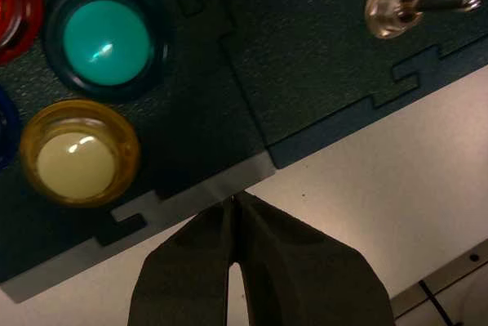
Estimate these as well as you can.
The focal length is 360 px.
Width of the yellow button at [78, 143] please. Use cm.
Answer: 3.3 cm.
